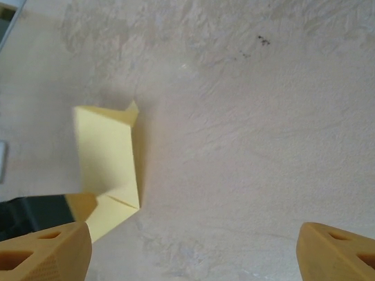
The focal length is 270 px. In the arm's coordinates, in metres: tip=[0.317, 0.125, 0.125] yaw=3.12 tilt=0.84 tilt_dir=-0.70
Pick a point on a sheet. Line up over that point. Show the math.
Sheet: pixel (107, 169)
Where the gripper would land: (308, 190)
Offset right in the picture ~ -0.213 m
Offset up in the picture ~ 0.000 m
Picture right, in the arm's axes = (cos(yaw), sin(yaw)) = (cos(3.12), sin(3.12)) = (-1.000, 0.022)
Picture up, in the arm's axes = (-sin(yaw), cos(yaw)) = (-0.022, -1.000)
Move = offset right * picture right + offset up * picture up = -0.213 * (-1.000, 0.022) + 0.000 * (-0.022, -1.000) = (0.213, -0.005) m
New position = tip + move = (0.317, 0.125) + (0.213, -0.005) = (0.530, 0.120) m
Length of the move = sqrt(0.213**2 + (-0.005)**2) = 0.213 m
Lined up to begin with (within 0.02 m)? 0.213 >= 0.02, so no
